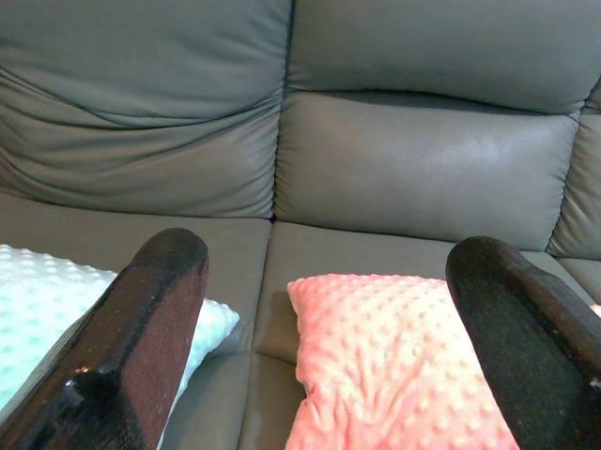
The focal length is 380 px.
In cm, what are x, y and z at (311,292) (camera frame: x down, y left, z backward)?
(8.2, -0.8, -46.5)

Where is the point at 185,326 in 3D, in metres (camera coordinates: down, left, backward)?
(0.023, 0.027, -0.085)

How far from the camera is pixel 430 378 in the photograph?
0.355m

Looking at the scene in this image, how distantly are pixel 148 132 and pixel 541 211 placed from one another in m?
0.711

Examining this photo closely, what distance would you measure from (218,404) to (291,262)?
0.862 ft

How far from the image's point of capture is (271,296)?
555 millimetres

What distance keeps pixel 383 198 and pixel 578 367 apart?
628mm

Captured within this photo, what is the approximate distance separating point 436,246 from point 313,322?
362 mm

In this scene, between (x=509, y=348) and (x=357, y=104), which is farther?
(x=357, y=104)

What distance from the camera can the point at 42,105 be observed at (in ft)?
1.948

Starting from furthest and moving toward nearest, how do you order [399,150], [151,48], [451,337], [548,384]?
[399,150]
[151,48]
[451,337]
[548,384]

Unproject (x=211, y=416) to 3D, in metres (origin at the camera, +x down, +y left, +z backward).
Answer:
(0.199, 0.097, -0.394)

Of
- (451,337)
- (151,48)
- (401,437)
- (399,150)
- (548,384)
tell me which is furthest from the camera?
(399,150)

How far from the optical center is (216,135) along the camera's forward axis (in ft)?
2.159

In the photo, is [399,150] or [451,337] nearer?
[451,337]

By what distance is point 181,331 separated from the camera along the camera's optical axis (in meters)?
0.082

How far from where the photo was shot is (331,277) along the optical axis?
484mm

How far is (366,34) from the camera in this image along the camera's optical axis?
0.602m

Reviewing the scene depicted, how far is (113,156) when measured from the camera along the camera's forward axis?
62.4 cm

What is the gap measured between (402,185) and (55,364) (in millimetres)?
655

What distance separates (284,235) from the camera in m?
0.688

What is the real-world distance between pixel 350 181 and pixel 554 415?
62.3cm

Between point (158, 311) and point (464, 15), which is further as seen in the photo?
point (464, 15)
